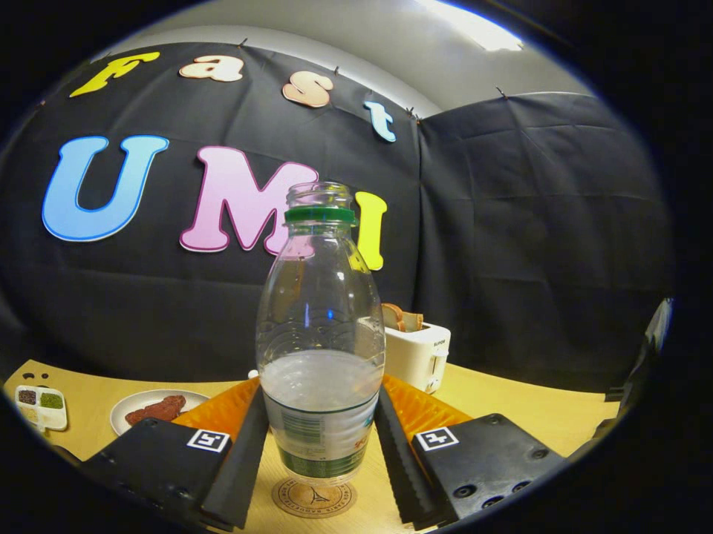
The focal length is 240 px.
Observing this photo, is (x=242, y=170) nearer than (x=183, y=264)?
No

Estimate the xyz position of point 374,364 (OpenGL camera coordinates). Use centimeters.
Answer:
(0.9, -4.8, -9.8)

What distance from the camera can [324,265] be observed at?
9.4 cm

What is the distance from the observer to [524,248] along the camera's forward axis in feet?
2.630

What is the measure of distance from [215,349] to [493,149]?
4.593ft

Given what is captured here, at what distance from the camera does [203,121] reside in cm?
41.7

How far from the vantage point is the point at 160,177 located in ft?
1.183

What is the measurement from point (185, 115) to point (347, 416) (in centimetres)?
73.0

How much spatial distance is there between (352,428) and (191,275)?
476 mm

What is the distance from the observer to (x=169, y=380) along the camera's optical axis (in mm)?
352

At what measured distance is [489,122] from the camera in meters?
0.918

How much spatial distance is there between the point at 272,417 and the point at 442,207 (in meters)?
1.134

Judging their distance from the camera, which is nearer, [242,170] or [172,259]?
[172,259]

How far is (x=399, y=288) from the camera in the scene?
3.060 feet

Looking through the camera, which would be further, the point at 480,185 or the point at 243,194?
the point at 480,185

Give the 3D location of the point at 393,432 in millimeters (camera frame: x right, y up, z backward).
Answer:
(17, -75, -75)

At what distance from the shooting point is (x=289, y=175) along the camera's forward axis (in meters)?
0.595
